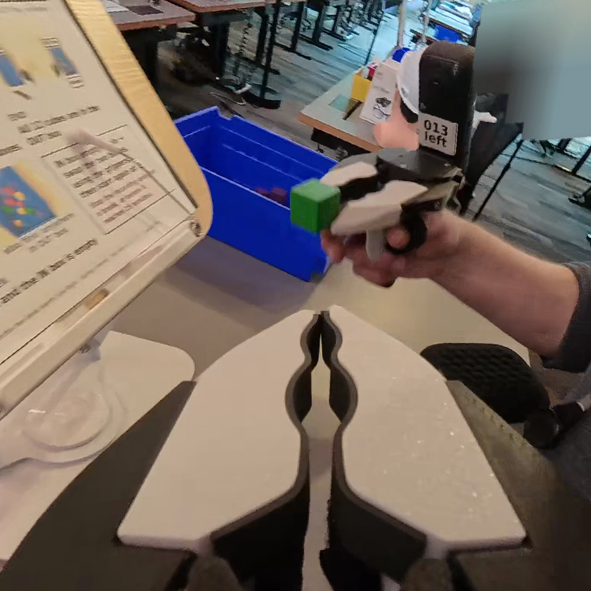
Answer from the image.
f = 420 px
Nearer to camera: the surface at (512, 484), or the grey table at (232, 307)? Going with the surface at (512, 484).
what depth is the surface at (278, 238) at That's 23.4 inches.
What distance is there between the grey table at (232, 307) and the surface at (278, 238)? Approximately 4.8 inches.
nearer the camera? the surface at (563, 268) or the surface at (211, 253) Should be the surface at (563, 268).
